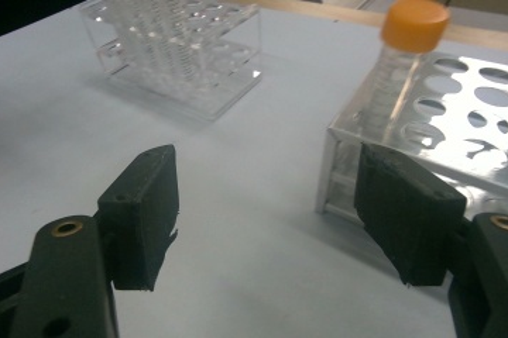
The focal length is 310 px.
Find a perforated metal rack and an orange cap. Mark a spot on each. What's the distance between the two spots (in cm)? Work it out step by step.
Perforated metal rack: at (466, 126), depth ≈ 14.3 cm
Orange cap: at (416, 20), depth ≈ 10.4 cm
Gap across the image ≈ 5.5 cm
Depth gap = 14.3 - 10.4 = 3.9 cm
Distance = √(gap across the image² + depth gap²) = √(5.5² + 3.9²) = 6.7 cm
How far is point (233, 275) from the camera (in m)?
0.177
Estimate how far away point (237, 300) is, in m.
0.167
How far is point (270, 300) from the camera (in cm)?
16.6
